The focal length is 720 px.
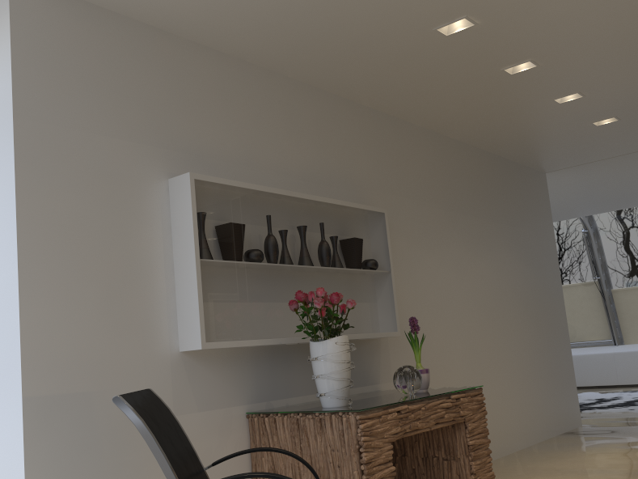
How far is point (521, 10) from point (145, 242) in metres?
2.53

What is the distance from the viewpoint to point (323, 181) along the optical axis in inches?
196

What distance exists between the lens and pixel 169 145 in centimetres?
388

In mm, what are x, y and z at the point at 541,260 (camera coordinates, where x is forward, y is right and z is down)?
(7980, 2428, 236)

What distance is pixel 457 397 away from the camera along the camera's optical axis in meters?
4.33

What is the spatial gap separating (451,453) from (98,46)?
10.2ft

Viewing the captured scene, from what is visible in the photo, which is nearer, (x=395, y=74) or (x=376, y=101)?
(x=395, y=74)

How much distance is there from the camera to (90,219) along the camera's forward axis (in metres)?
3.39

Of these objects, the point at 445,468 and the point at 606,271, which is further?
the point at 606,271

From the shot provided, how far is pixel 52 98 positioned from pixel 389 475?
2.48 metres

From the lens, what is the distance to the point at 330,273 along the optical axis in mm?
4560

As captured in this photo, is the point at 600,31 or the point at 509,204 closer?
the point at 600,31

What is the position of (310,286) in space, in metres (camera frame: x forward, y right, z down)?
(4.38, -0.05, 0.29)

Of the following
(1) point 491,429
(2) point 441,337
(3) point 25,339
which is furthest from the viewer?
(1) point 491,429

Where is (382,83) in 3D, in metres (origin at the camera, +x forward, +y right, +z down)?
(5.16, 0.45, -1.11)

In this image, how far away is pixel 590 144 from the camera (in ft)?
24.5

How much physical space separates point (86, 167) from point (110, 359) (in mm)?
932

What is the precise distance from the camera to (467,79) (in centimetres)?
526

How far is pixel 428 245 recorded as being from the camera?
600cm

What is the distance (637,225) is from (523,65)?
8.77 m

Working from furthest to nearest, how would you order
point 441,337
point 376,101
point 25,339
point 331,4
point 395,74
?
point 441,337
point 376,101
point 395,74
point 331,4
point 25,339

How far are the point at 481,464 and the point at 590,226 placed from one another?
9679 millimetres

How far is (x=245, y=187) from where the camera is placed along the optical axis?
4.06 meters
